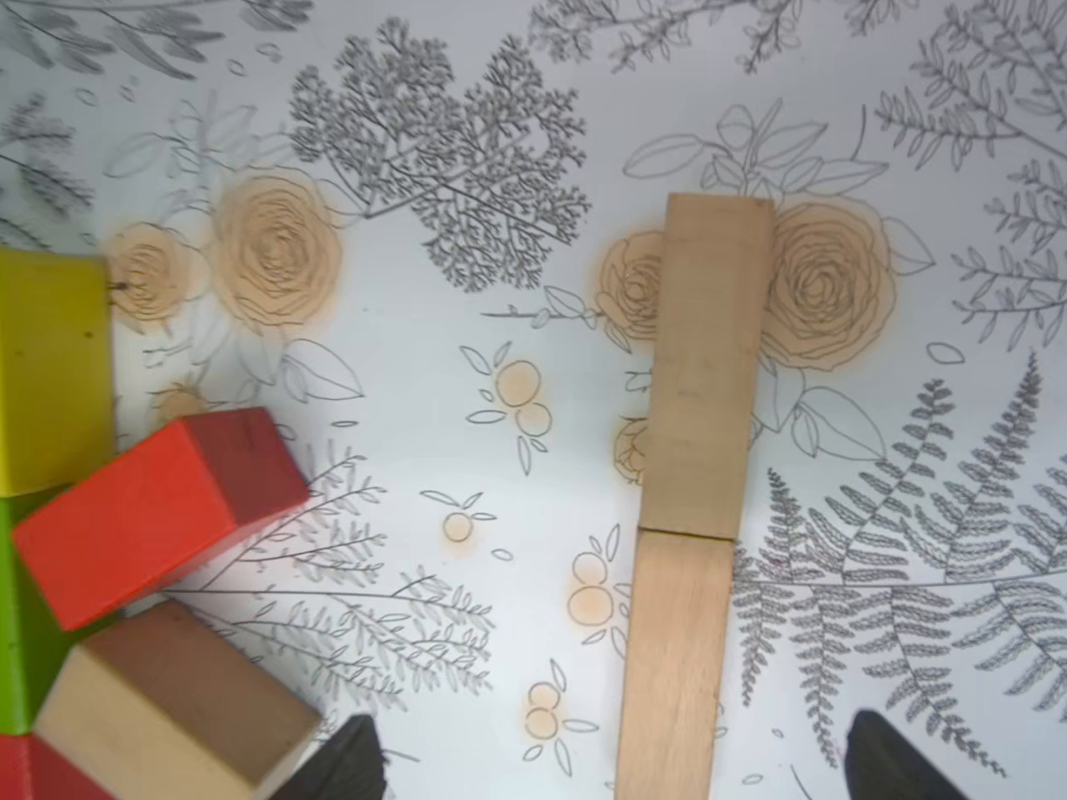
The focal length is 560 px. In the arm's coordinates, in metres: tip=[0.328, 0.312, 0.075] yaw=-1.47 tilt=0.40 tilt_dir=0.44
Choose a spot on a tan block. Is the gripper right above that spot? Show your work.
Tan block: at (685, 567)
Spot straight below the gripper: (636, 620)
Gap right in the picture ≈ 0.012 m
Gap up in the picture ≈ 0.014 m
Picture right, in the arm's axes = (cos(yaw), sin(yaw)) = (cos(-1.47), sin(-1.47)) = (0.101, -0.995)
Picture up, in the arm's axes = (-sin(yaw), cos(yaw)) = (0.995, 0.101)
Move = gap right · picture right + gap up · picture up = 0.012 · (0.101, -0.995) + 0.014 · (0.995, 0.101) = (0.015, -0.011) m
Target = tip + move = (0.328, 0.312) + (0.015, -0.011) = (0.343, 0.301) m
Length of the move = √(0.015² + (-0.011)²) = 0.019 m
Lined up (within 0.02 m)? 0.019 < 0.02, so yes
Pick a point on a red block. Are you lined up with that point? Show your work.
Red block: at (209, 476)
Spot straight below the gripper: (636, 620)
Gap right in the picture ≈ -0.102 m
Gap up in the picture ≈ 0.034 m
Picture right, in the arm's axes = (cos(yaw), sin(yaw)) = (cos(-1.47), sin(-1.47)) = (0.101, -0.995)
Picture up, in the arm's axes = (-sin(yaw), cos(yaw)) = (0.995, 0.101)
Move = gap right · picture right + gap up · picture up = -0.102 · (0.101, -0.995) + 0.034 · (0.995, 0.101) = (0.024, 0.105) m
Target = tip + move = (0.328, 0.312) + (0.024, 0.105) = (0.352, 0.417) m
Length of the move = √(0.024² + 0.105²) = 0.108 m
Lined up (within 0.02 m)? 0.108 ≥ 0.02, so no
